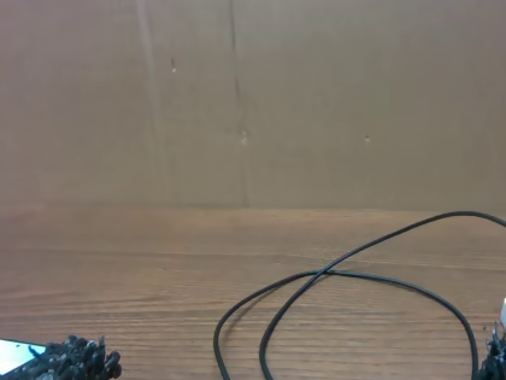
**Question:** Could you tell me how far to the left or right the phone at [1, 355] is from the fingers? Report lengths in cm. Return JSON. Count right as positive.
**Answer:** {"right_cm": -27.1}

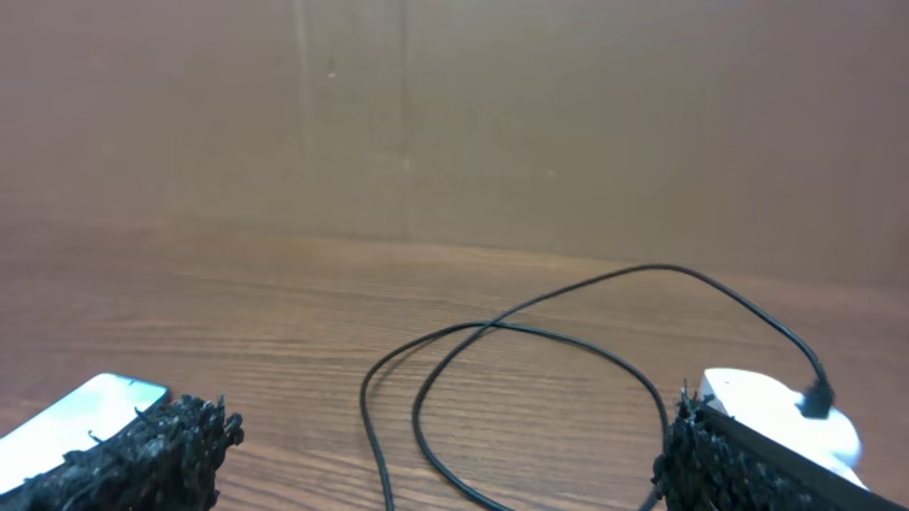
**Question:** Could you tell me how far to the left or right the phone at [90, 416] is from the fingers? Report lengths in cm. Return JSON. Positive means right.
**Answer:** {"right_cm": -26.5}

